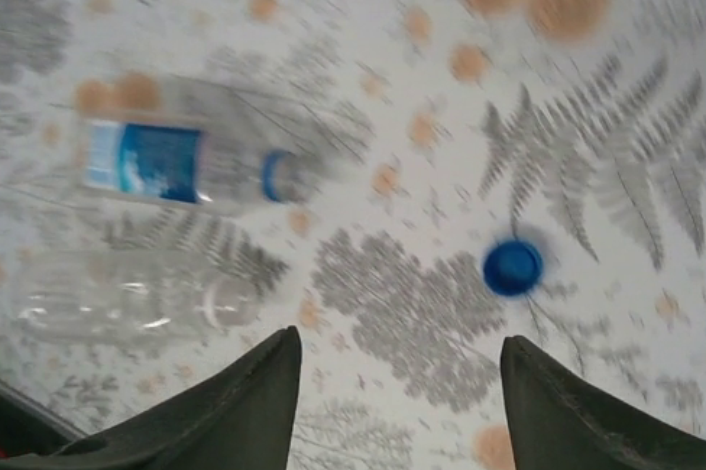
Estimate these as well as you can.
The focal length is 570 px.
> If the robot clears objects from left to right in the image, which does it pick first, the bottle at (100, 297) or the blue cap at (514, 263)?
the bottle
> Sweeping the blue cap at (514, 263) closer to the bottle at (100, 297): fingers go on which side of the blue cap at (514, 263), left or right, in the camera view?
right
